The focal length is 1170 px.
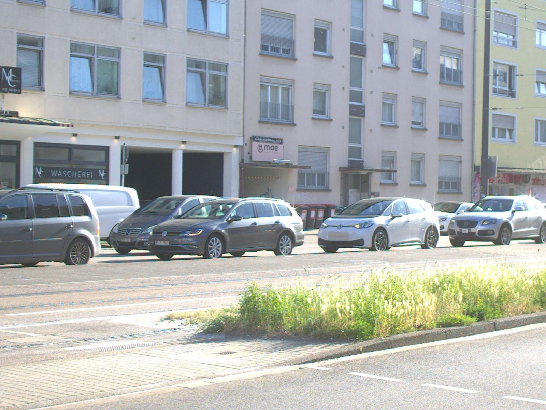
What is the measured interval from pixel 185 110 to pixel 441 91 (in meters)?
19.0

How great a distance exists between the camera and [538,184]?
66.2 metres

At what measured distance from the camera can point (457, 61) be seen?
59675 mm

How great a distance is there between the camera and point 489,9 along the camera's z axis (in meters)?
61.7

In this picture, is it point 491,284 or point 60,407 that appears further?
point 491,284

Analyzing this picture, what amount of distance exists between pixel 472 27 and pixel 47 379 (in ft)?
178

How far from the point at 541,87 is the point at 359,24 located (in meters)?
17.9

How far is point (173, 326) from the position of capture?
12696mm

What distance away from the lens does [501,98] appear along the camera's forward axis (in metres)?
62.9

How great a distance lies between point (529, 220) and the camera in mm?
38024

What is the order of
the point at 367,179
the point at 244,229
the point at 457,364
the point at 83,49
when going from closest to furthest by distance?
1. the point at 457,364
2. the point at 244,229
3. the point at 83,49
4. the point at 367,179

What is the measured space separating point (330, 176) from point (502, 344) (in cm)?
4064

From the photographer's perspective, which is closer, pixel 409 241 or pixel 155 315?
pixel 155 315

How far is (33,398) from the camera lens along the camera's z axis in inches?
313

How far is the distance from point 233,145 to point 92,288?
29.1m

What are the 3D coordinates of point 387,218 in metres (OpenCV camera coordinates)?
(3.10, 0.36, 31.70)

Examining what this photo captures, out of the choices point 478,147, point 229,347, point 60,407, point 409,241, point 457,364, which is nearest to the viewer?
point 60,407

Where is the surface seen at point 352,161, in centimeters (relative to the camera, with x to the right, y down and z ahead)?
(357, -195, 5256)

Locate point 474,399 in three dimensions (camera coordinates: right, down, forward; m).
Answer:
(1.45, 1.39, 8.41)

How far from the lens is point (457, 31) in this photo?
195 ft

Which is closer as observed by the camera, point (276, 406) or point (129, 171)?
point (276, 406)

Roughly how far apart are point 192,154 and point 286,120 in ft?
19.2

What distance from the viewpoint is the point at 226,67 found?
4589cm
